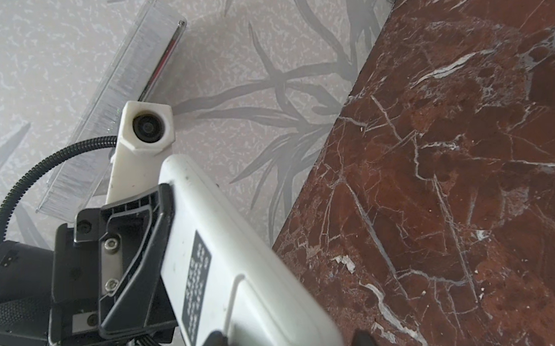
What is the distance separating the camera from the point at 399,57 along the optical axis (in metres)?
0.551

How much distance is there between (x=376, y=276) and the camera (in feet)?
1.343

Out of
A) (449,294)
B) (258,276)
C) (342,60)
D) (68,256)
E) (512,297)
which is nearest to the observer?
(258,276)

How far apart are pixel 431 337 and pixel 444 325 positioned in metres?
0.017

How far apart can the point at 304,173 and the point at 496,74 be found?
438 millimetres

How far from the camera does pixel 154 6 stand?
495mm

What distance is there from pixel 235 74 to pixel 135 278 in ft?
1.820

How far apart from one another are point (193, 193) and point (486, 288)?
28.2 cm

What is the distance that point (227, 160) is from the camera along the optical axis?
2.297 feet

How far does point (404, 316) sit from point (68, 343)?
0.991ft

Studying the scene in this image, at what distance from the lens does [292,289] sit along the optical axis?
0.285ft

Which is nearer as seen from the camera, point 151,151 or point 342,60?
point 151,151

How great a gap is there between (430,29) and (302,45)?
0.853 ft

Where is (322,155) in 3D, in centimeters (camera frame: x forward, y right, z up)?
(64.7, 8.6, 3.3)

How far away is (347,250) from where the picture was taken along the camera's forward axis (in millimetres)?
477

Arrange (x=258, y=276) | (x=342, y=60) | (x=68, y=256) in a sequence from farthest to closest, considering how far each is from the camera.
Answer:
(x=342, y=60)
(x=68, y=256)
(x=258, y=276)

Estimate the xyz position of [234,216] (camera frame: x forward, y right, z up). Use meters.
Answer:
(0.118, -0.015, -0.014)

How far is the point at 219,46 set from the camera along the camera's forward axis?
0.643 m

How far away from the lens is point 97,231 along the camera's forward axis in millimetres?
198

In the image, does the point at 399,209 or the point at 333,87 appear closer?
the point at 399,209

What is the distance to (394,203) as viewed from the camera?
1.417ft

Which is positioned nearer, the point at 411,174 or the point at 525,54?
the point at 525,54

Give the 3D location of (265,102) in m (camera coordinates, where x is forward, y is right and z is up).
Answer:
(0.694, -0.024, 0.138)
